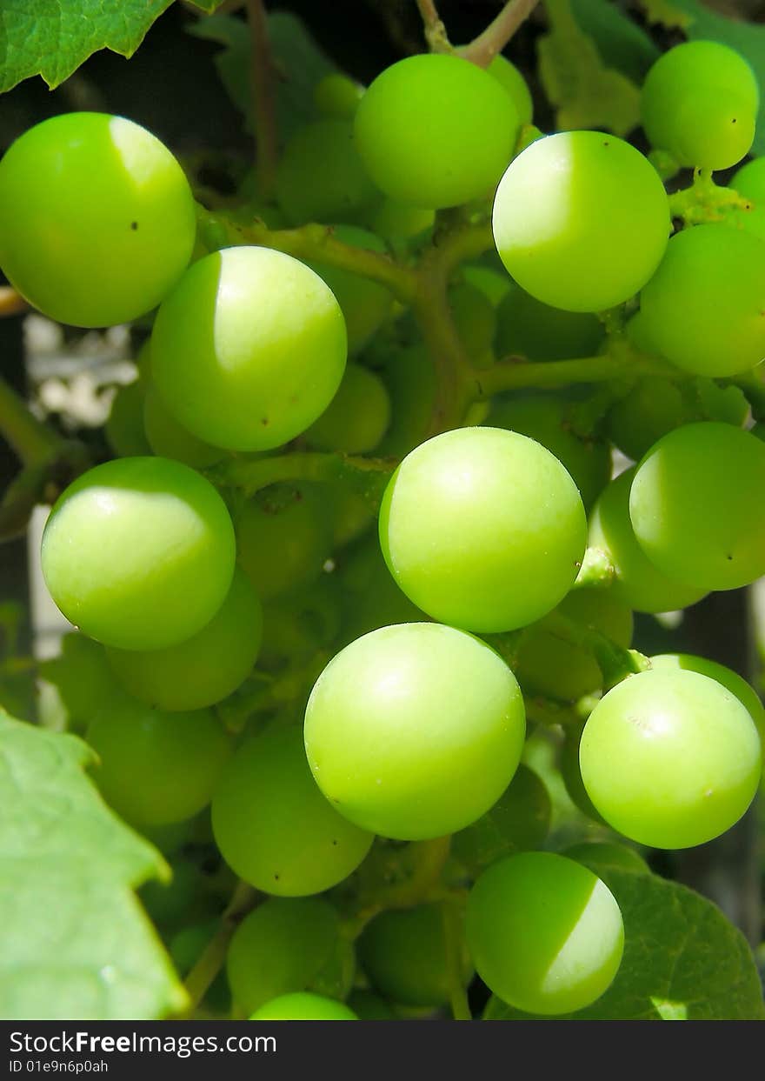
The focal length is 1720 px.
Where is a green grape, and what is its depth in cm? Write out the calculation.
Pixel: (415, 730)
Edge pixels: (318, 783), (515, 679)
Size in pixels = √((515 - 318)² + (783 - 679)²) = 223 px
Real size ≈ 1.6 cm
Depth = focal length × real size / size in pixels = 1720 × 1.6 / 223 = 12.3 cm
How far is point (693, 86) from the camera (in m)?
0.149
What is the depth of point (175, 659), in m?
0.138
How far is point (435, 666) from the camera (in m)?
0.123
